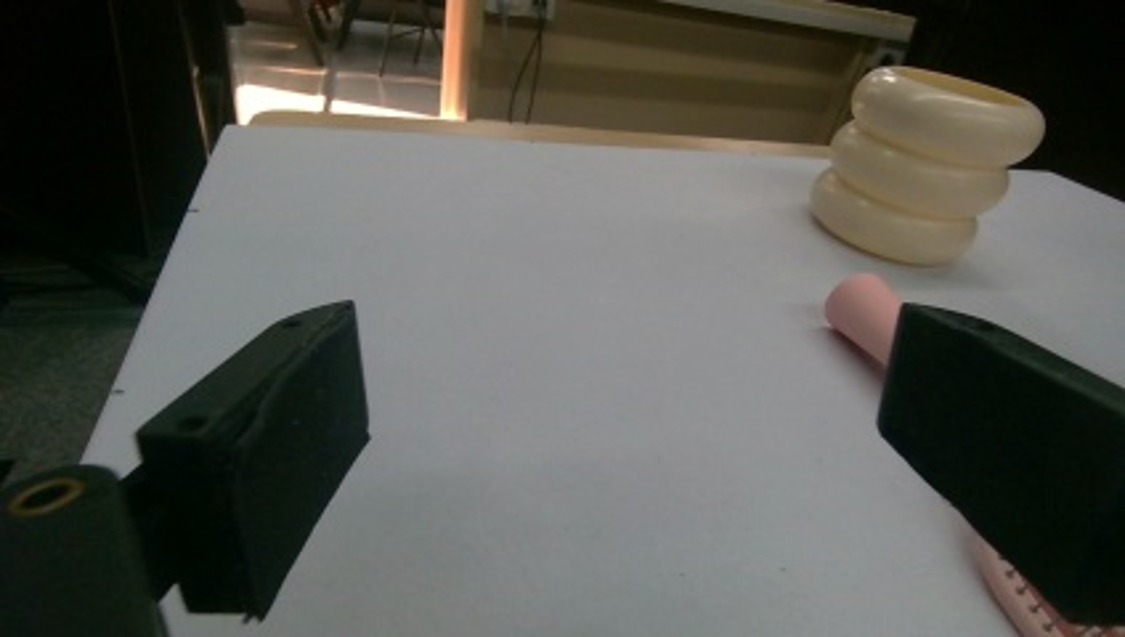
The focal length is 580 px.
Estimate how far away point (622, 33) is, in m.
1.526
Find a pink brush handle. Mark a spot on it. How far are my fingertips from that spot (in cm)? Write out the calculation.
Where the fingertips would meet: pixel (611, 357), depth ≈ 11.4 cm
Pink brush handle: pixel (860, 306), depth ≈ 26.0 cm
Forward = object depth − fingertip depth = 26.0 − 11.4 = 14.6 cm
Right of the fingertips ≈ 12.5 cm
Down from the fingertips ≈ -1.3 cm
Total distance = √(forward² + right² + down²) = √(14.6² + 12.5² + (-1.3)²) = 19.3 cm
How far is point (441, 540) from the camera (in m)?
0.157
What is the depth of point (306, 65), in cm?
289.8
